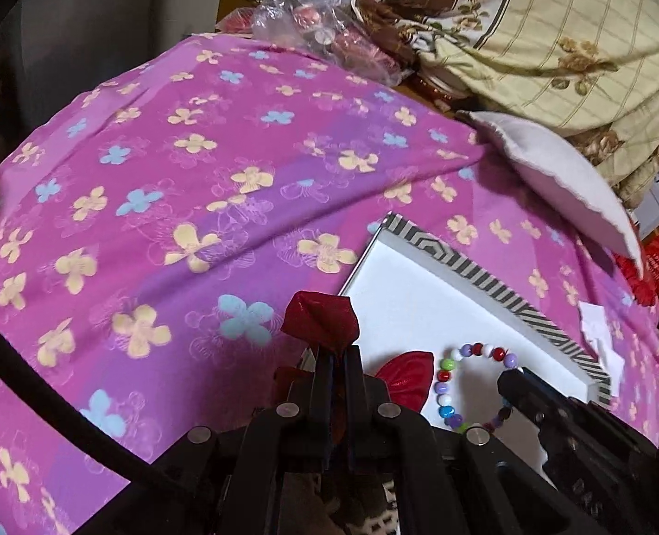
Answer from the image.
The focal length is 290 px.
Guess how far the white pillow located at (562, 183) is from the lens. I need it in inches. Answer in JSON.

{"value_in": 11.0}

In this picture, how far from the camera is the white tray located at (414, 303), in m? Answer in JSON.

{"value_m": 0.216}

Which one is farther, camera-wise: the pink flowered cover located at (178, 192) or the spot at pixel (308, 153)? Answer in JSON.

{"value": "spot at pixel (308, 153)"}

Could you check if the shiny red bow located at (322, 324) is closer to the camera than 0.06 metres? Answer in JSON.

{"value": false}

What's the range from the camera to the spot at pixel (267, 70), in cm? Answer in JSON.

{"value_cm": 38.1}

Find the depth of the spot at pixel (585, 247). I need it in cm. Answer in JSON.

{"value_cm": 38.2}

